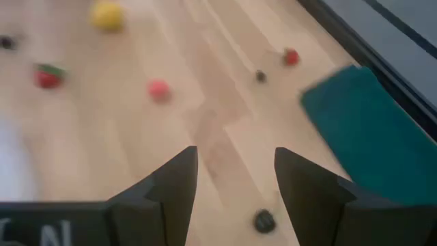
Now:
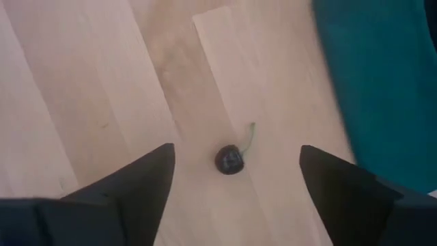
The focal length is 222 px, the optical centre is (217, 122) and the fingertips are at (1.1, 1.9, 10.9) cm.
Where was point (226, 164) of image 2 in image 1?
[263, 225]
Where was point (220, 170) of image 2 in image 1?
[258, 230]
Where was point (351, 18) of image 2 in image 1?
[331, 104]
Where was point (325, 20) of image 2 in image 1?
[313, 109]
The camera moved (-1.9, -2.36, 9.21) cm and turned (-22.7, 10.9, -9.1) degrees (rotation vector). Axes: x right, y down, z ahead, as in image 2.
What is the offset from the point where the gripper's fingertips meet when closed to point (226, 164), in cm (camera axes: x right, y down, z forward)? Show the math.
Same point in image 1: (263, 225)
Lens distortion: small
Corrected for the turn = (263, 225) rotated by (22.7, -10.9, 9.1) degrees = (209, 132)
Shift in y = 132 - 164 = -32 px
Pixels from centre = 132 - 122 = 10 px
Depth = (focal length * move down - pixels from centre * move ahead) / shift = (222 * (-2.36) - 10 * 9.21) / (-32) = (-523.92 - 92.1) / (-32) = -616.02 / (-32) = 19.3 cm
Right of the camera = (x - centre x) * depth / focal length = (226 - 217) * 19.3 / 222 = 0.8 cm
Down from the camera = (y - centre y) * depth / focal length = (164 - 122) * 19.3 / 222 = 3.7 cm
Offset = (right, down, depth) - fingertips = (0.8, 3.7, 19.3) - (1.1, 1.9, 10.9) = (-0.3, 1.8, 8.4) cm
Is that point where the fingertips would close? no
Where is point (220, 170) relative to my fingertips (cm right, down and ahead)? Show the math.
Same point in image 1: (258, 230)
Lens distortion: small
Corrected for the turn = (258, 230) rotated by (22.7, -10.9, 9.1) degrees = (204, 135)
Shift in y = 135 - 170 = -35 px
Pixels from centre = 135 - 122 = 13 px
Depth = (focal length * move down - pixels from centre * move ahead) / shift = (222 * (-2.36) - 13 * 9.21) / (-35) = (-523.92 - 119.73) / (-35) = -643.65 / (-35) = 18.4 cm
Right of the camera = (x - centre x) * depth / focal length = (220 - 217) * 18.4 / 222 = 0.2 cm
Down from the camera = (y - centre y) * depth / focal length = (170 - 122) * 18.4 / 222 = 4.0 cm
Offset = (right, down, depth) - fingertips = (0.2, 4.0, 18.4) - (1.1, 1.9, 10.9) = (-0.9, 2.1, 7.5) cm
Is that point where the fingertips would close? no
